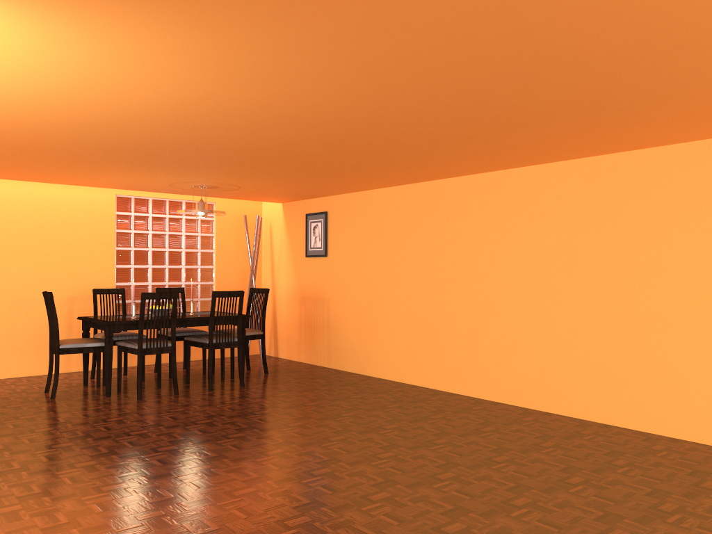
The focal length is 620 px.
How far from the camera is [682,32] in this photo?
1.92 meters

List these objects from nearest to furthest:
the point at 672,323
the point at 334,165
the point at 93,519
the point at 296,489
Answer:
the point at 93,519 → the point at 296,489 → the point at 672,323 → the point at 334,165

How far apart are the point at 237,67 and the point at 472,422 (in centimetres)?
268

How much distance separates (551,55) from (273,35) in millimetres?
955

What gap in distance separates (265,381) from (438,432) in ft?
6.96

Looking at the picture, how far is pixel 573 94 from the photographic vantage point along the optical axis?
2597mm

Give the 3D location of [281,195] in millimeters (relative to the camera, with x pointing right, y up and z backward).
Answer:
(-738, 710, -6142)

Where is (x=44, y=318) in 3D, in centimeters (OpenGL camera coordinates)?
(-287, -48, -568)

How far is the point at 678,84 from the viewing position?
2.46 metres

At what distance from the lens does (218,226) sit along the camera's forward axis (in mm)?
6807

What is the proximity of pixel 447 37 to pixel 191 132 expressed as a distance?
1.81m

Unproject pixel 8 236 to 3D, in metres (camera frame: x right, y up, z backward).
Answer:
(-3.10, 0.28, -5.50)

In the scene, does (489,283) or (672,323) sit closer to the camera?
(672,323)

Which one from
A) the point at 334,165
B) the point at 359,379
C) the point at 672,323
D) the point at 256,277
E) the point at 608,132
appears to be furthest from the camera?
the point at 256,277

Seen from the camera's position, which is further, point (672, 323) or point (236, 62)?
point (672, 323)

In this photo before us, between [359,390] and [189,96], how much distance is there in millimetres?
3000

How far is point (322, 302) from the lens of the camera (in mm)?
6239

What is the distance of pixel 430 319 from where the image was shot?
5089 mm

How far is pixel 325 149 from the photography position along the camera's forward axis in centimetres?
379

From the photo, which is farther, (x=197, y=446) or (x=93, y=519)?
(x=197, y=446)

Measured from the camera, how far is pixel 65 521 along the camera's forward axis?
2364mm

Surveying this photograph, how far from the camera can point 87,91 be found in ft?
8.47

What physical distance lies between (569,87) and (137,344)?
11.7 feet
